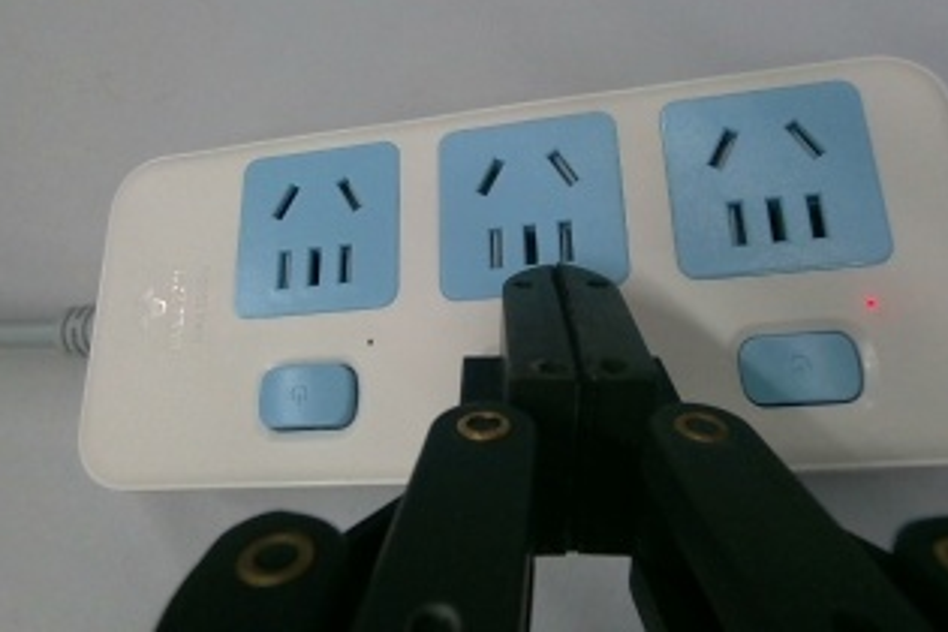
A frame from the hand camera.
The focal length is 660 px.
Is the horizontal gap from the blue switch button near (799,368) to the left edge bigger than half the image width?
yes
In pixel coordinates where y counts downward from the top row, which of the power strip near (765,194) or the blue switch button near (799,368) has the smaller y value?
the power strip
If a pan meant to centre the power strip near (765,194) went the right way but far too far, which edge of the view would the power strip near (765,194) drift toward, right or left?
left
